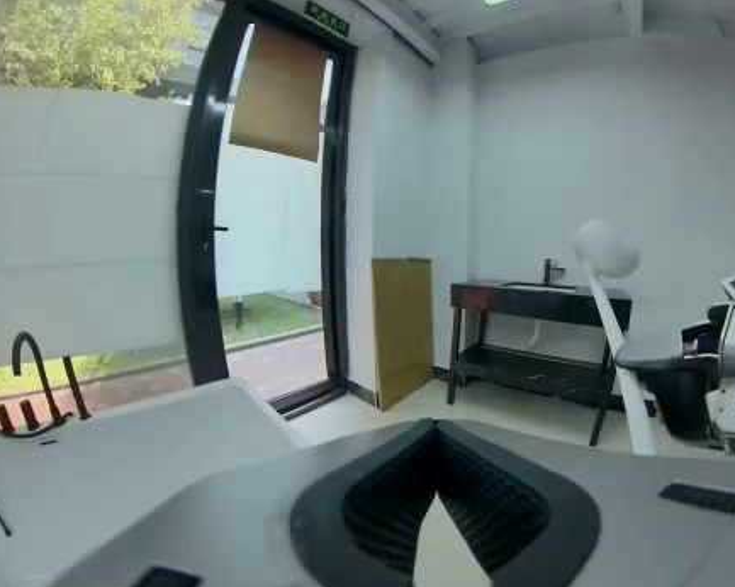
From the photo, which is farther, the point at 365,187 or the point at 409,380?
the point at 409,380

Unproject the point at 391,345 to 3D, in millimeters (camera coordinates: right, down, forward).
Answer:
(160, 365, 1782)

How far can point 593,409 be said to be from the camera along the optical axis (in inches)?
50.67

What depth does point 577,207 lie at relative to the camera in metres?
1.305

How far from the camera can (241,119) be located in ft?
4.279

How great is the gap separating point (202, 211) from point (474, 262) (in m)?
1.837

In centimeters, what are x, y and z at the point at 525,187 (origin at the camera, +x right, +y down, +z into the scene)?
(113.7, -80.6, 156.8)

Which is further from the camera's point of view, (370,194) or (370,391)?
(370,391)

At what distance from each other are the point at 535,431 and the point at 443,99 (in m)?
2.626

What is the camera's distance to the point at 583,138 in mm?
1186

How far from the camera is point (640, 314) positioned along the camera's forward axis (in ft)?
3.472

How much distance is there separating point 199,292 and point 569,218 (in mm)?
2319

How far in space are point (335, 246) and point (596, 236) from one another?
1679mm

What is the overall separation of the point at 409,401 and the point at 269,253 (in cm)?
140.5

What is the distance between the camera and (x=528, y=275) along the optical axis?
1.636m

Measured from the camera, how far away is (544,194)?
1473 millimetres

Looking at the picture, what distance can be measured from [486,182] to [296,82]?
5.194ft

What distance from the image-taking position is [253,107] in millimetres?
1330

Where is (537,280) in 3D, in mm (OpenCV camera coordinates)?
(1224, -92, 1591)

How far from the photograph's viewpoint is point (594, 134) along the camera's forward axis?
44.04 inches

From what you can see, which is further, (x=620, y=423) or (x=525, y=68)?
(x=525, y=68)
